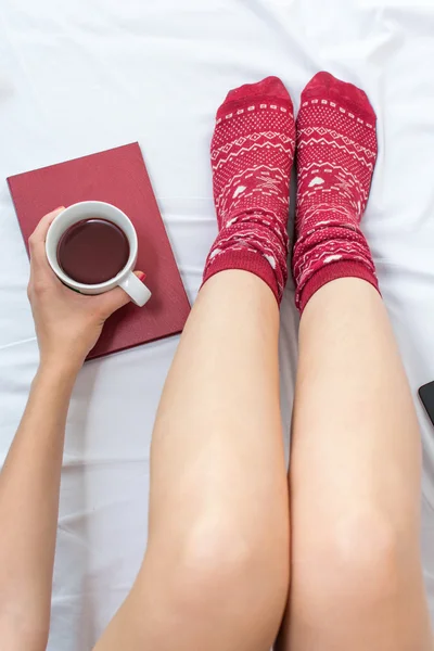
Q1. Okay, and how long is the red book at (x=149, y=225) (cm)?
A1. 20.2

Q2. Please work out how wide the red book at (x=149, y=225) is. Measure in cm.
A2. 13.8

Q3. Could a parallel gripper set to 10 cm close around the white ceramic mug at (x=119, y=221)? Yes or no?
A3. yes

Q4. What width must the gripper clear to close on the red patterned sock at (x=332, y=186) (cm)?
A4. 7.3

